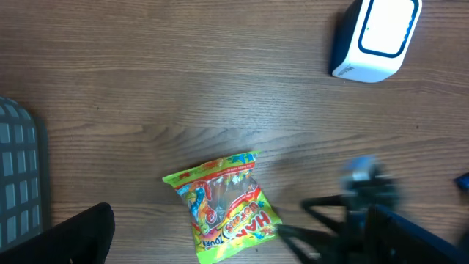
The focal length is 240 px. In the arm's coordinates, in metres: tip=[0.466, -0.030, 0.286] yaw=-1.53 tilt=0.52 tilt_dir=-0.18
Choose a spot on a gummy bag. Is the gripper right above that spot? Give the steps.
Gummy bag: at (235, 219)
Where the gripper would land: (212, 164)
Error right in the image: about 0.035 m
Error up in the image: about -0.082 m
Image right, in the arm's axes = (cos(yaw), sin(yaw)) = (cos(-1.53), sin(-1.53)) = (0.041, -0.999)
Image up, in the arm's axes = (-sin(yaw), cos(yaw)) = (0.999, 0.041)
Move = error right * image right + error up * image up = 0.035 * (0.041, -0.999) + (-0.082) * (0.999, 0.041) = (-0.080, -0.038) m
New position = tip + move = (0.466, -0.030) + (-0.080, -0.038) = (0.386, -0.068) m
Distance to move = sqrt((-0.080)^2 + (-0.038)^2) = 0.089 m
Lined up (within 0.02 m)? 0.089 >= 0.02, so no
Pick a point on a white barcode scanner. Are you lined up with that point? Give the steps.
White barcode scanner: at (375, 30)
Where the gripper would land: (212, 164)
Error right in the image: about 0.229 m
Error up in the image: about 0.197 m
Image right, in the arm's axes = (cos(yaw), sin(yaw)) = (cos(-1.53), sin(-1.53)) = (0.041, -0.999)
Image up, in the arm's axes = (-sin(yaw), cos(yaw)) = (0.999, 0.041)
Move = error right * image right + error up * image up = 0.229 * (0.041, -0.999) + 0.197 * (0.999, 0.041) = (0.206, -0.221) m
New position = tip + move = (0.466, -0.030) + (0.206, -0.221) = (0.672, -0.251) m
Distance to move = sqrt(0.206^2 + (-0.221)^2) = 0.302 m
Lined up (within 0.02 m)? 0.302 >= 0.02, so no
